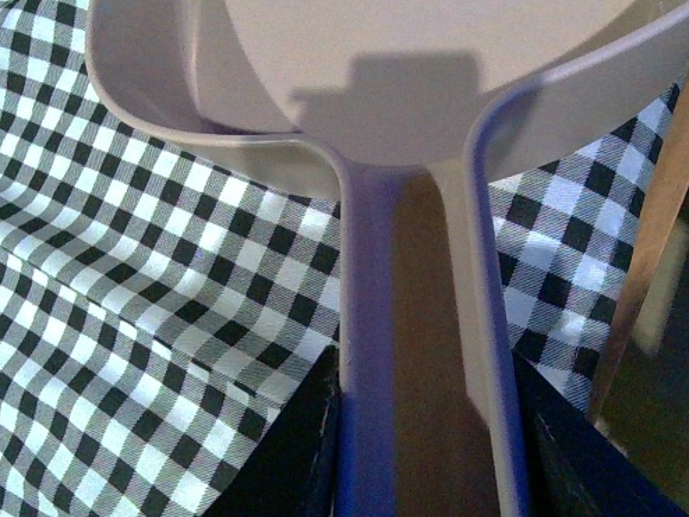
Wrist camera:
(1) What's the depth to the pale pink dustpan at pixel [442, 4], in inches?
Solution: 7.5 inches
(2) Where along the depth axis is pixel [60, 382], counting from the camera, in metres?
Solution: 0.239 metres
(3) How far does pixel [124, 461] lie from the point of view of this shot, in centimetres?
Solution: 21.6 centimetres
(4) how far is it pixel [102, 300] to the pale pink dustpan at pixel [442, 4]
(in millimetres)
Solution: 170 millimetres
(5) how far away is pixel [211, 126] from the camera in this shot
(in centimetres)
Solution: 20.7 centimetres
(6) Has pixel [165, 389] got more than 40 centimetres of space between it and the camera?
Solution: nope
